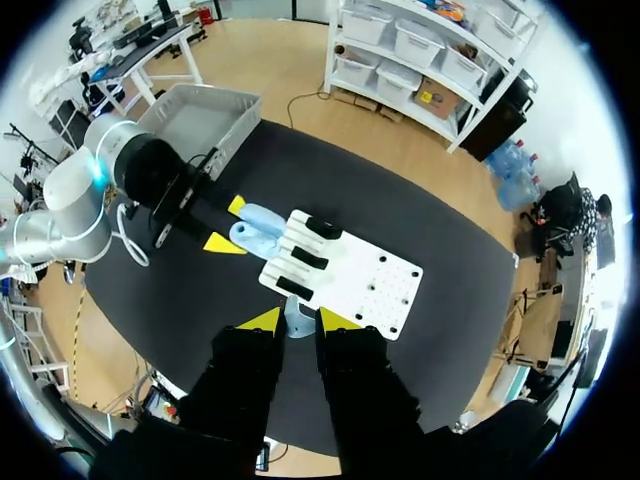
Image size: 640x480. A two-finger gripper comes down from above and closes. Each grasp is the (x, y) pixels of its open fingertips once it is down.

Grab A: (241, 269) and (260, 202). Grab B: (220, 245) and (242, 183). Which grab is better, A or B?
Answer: A

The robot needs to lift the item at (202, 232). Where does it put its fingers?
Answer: [[233, 263], [234, 221]]

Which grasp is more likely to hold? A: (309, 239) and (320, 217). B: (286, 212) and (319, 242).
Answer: A

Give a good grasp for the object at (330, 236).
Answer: [[316, 242], [327, 221]]

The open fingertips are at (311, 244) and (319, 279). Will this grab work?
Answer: Yes

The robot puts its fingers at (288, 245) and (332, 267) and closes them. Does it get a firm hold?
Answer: No

